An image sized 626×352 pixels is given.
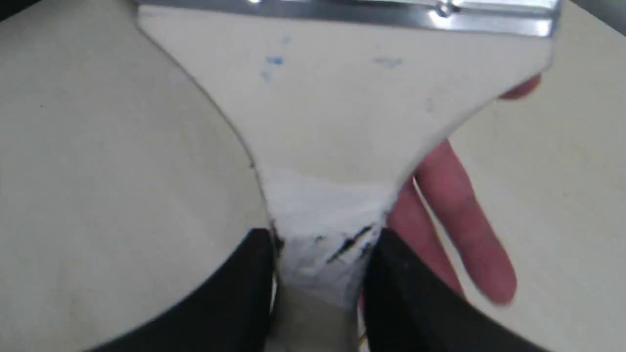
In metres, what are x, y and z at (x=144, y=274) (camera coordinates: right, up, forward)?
(-0.130, -0.084, 0.340)

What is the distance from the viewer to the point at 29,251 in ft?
1.153

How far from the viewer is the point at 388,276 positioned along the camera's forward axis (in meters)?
0.092

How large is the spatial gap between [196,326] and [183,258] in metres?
0.292

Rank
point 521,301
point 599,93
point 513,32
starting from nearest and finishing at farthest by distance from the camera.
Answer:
point 513,32
point 521,301
point 599,93

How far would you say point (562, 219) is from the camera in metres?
0.346

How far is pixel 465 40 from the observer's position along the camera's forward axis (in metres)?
0.083

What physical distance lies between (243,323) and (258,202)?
293 millimetres

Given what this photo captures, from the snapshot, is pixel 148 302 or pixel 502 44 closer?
pixel 502 44

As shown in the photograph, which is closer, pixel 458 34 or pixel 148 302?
pixel 458 34

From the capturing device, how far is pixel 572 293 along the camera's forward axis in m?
0.321

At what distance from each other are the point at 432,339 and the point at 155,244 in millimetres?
320

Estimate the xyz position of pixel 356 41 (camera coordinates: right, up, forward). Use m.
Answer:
(0.008, 0.024, 0.085)

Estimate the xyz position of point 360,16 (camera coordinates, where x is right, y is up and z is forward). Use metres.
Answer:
(0.009, 0.029, 0.084)

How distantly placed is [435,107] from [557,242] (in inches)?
12.10

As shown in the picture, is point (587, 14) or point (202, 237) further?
point (587, 14)

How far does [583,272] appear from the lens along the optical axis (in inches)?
12.87

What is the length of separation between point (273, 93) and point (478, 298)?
28.8 centimetres

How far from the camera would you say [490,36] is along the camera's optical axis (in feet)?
0.271

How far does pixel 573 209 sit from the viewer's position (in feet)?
1.146

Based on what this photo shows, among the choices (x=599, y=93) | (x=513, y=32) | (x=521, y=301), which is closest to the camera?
(x=513, y=32)

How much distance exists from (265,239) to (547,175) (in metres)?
0.330

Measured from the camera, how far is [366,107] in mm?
89
